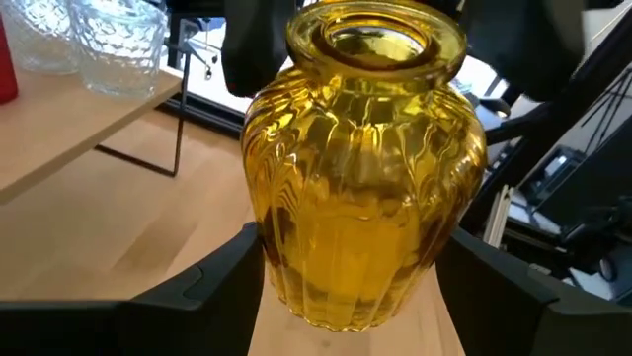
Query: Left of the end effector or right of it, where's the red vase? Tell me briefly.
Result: Left, as far as I can tell.
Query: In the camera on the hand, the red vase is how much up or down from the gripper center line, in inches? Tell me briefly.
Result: 2.0 in up relative to the gripper axis.
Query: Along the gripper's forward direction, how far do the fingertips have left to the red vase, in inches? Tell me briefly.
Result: About 5.8 in, forward only.
